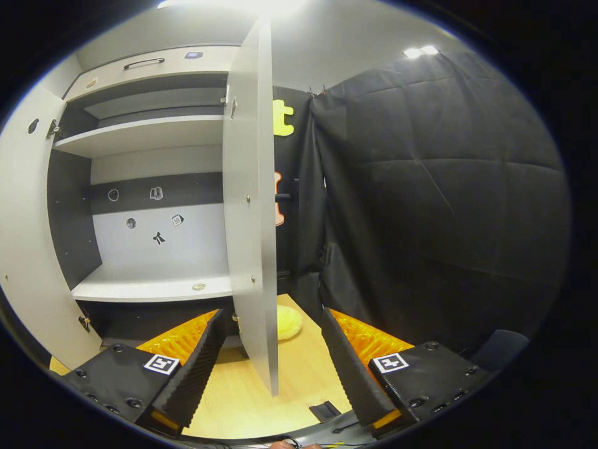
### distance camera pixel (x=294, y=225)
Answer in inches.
39.8

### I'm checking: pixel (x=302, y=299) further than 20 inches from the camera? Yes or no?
yes

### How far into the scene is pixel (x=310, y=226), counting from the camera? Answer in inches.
40.6

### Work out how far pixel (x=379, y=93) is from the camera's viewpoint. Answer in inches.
23.7

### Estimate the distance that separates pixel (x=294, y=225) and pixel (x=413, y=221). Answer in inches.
22.6

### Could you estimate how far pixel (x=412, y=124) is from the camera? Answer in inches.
21.0

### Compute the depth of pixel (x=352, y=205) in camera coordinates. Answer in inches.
35.0

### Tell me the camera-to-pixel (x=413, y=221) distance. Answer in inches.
24.6

